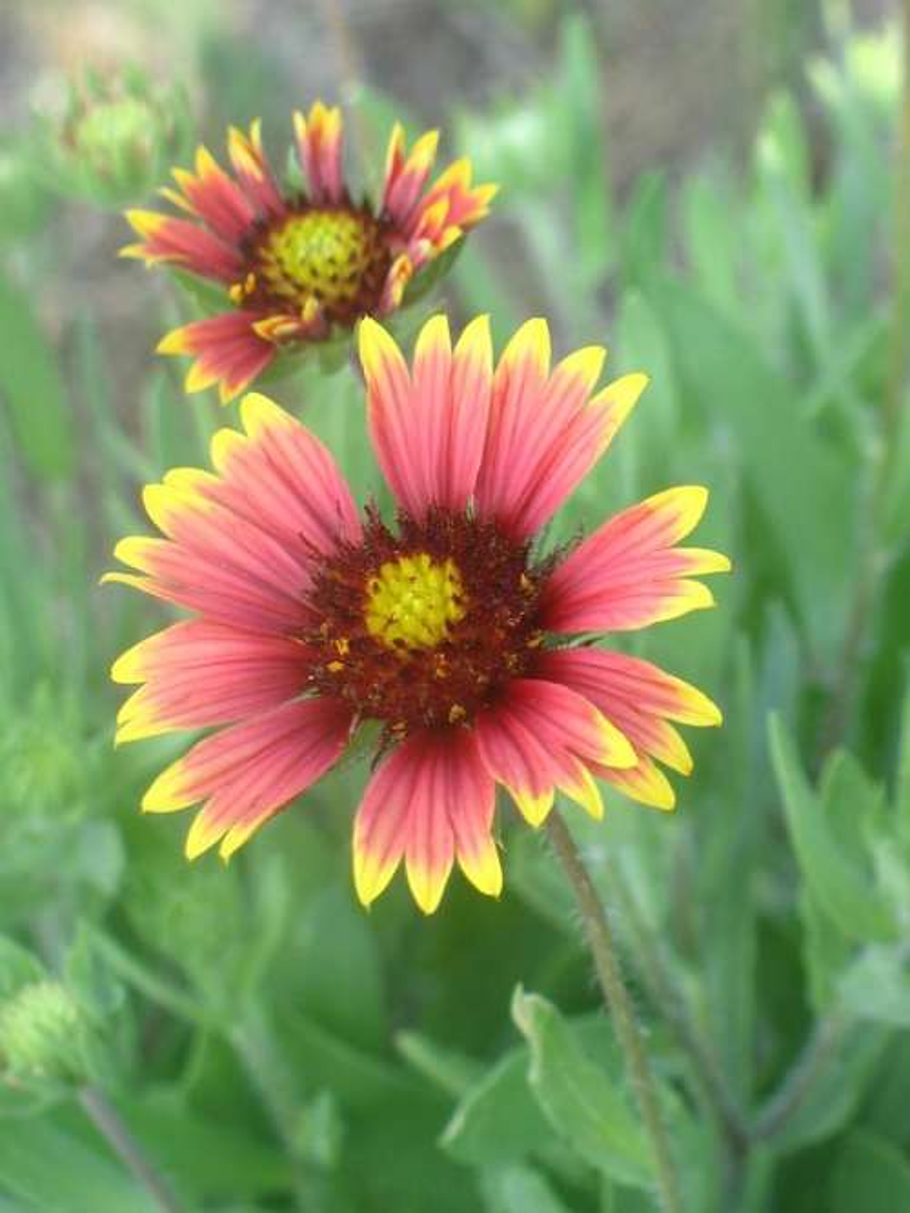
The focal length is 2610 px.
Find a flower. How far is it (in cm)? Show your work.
Pixel: (414, 611)
Edges: (119, 731), (703, 497)
Apparent size = sqrt((703 - 119)^2 + (731 - 497)^2) = 629 px
Physical size: about 6.4 cm
Depth = focal length * physical size / apparent size = 2610 * 6.4 / 629 = 26.6 cm
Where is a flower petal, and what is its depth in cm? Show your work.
Pixel: (546, 428)
Edges: (506, 528), (579, 350)
Apparent size = sqrt((579 - 506)^2 + (528 - 350)^2) = 192 px
Physical size: about 2.0 cm
Depth = focal length * physical size / apparent size = 2610 * 2.0 / 192 = 27.2 cm
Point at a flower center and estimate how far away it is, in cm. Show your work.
Pixel: (423, 621)
Edges: (310, 673), (545, 568)
Apparent size = sqrt((545 - 310)^2 + (673 - 568)^2) = 257 px
Physical size: about 2.7 cm
Depth = focal length * physical size / apparent size = 2610 * 2.7 / 257 = 27.4 cm
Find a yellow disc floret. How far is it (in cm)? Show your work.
Pixel: (323, 255)
Edges: (261, 264), (384, 248)
Apparent size = sqrt((384 - 261)^2 + (264 - 248)^2) = 124 px
Physical size: about 1.4 cm
Depth = focal length * physical size / apparent size = 2610 * 1.4 / 124 = 29.5 cm
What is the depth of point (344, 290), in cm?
29.8
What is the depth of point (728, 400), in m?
0.394
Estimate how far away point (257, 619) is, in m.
0.273
